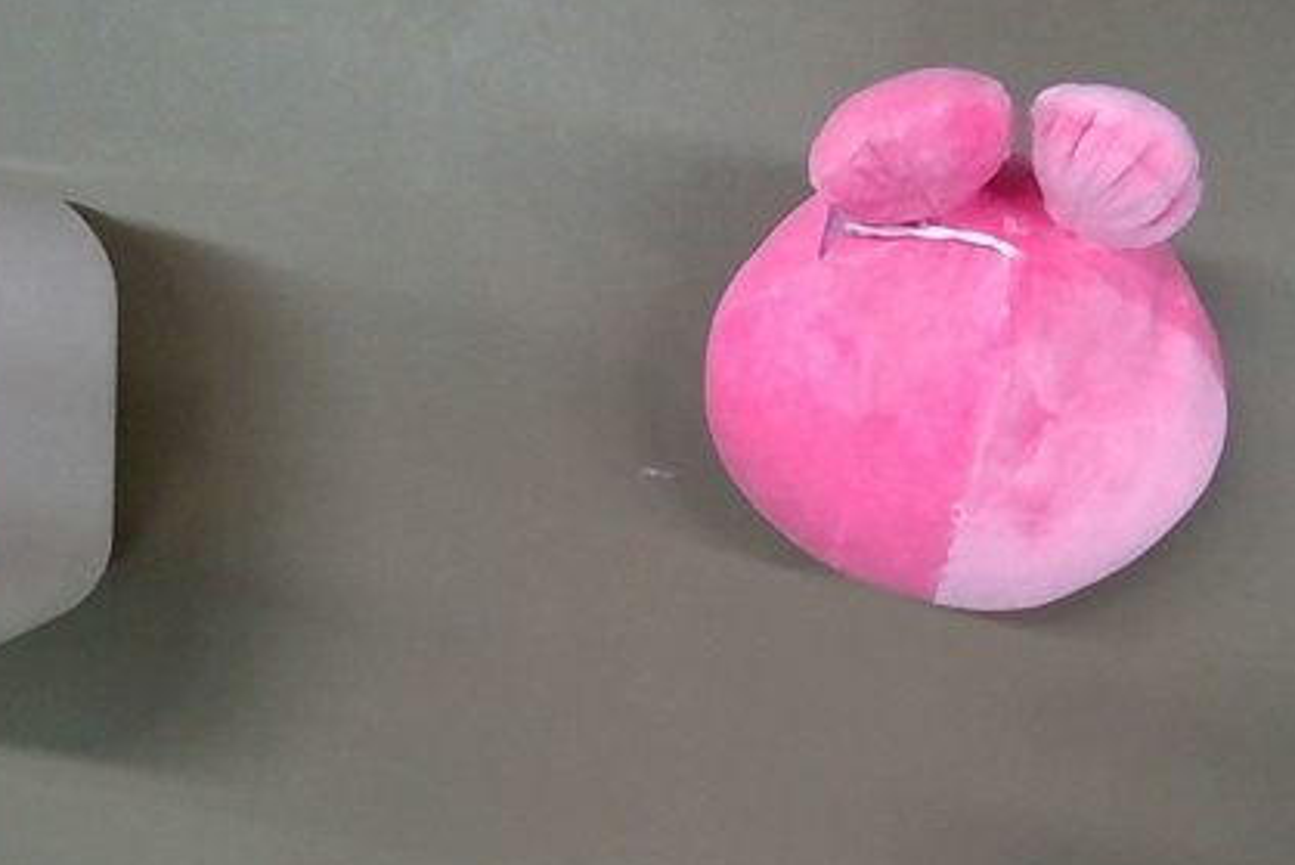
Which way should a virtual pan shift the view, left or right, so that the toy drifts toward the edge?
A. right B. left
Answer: B. left
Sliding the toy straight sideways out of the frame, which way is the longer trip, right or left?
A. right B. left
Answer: B. left
